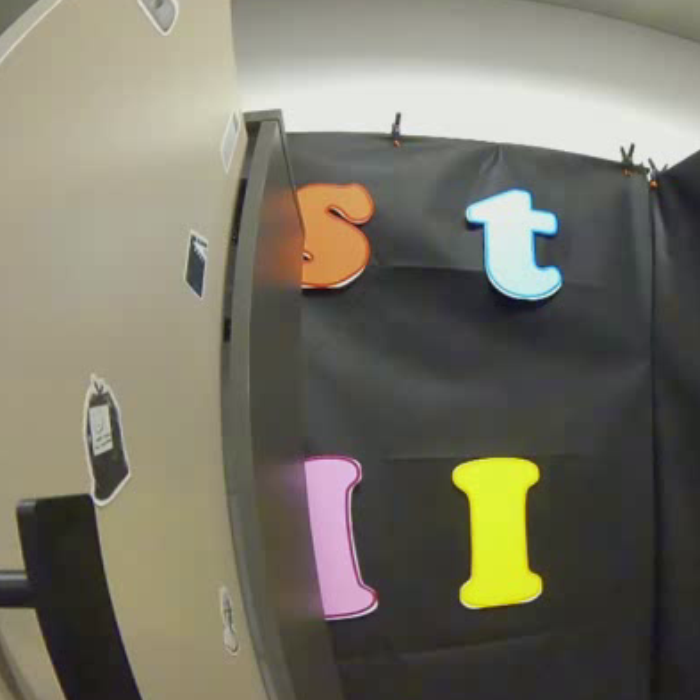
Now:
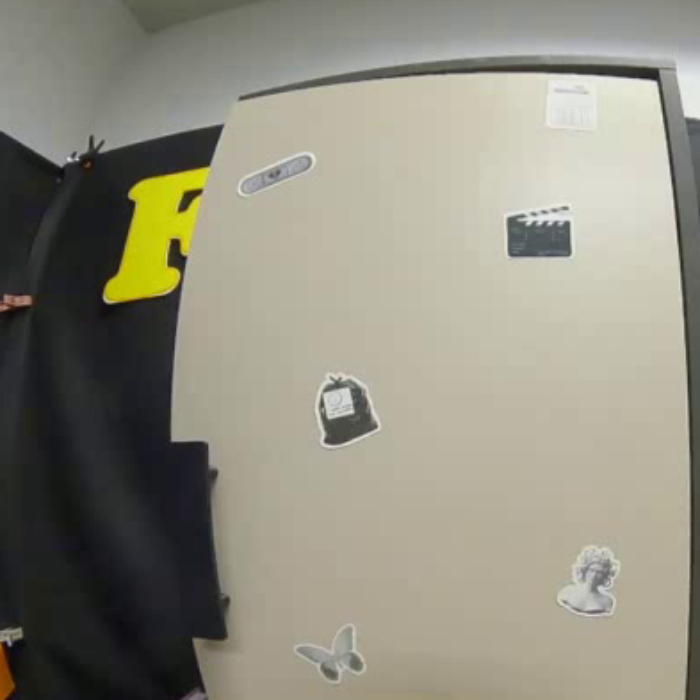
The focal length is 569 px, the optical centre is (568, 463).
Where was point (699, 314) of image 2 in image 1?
[237, 365]
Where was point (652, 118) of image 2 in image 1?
[234, 173]
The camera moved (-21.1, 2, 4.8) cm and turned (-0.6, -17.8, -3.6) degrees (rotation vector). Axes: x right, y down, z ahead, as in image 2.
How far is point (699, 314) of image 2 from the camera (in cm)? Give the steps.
Same point in image 1: (237, 365)
Lens distortion: too large to triangulate
Depth by eye ≈ 38.4 cm
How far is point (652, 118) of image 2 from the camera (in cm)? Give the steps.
Same point in image 1: (234, 173)
Lens distortion: too large to triangulate
Depth by eye ≈ 38.1 cm
